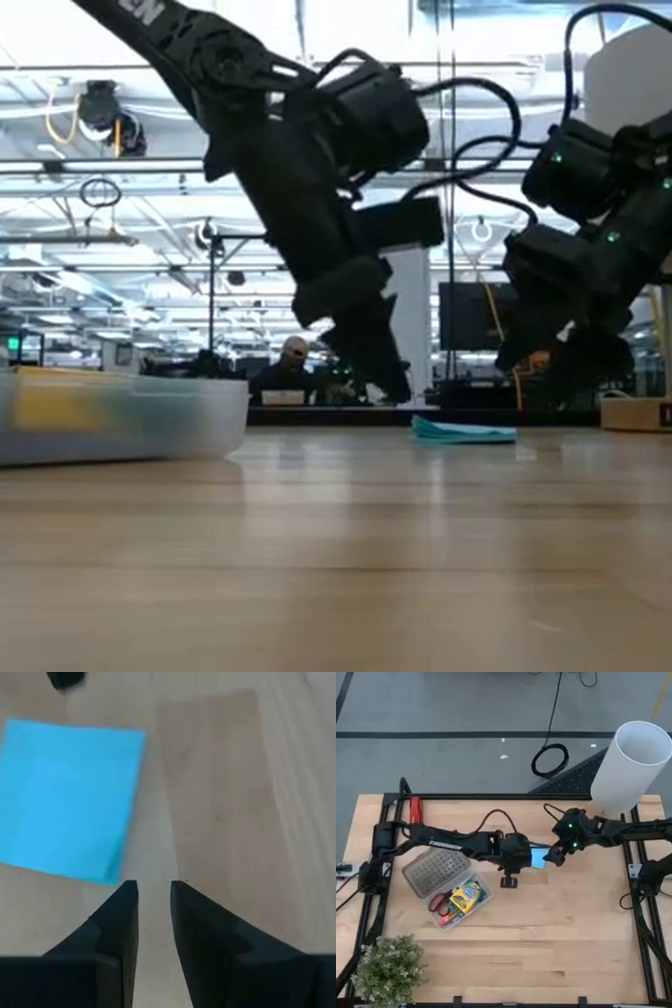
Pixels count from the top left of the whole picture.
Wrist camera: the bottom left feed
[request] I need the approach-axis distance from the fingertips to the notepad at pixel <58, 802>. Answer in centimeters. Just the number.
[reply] 4.7
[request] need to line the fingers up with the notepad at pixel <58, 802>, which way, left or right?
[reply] left
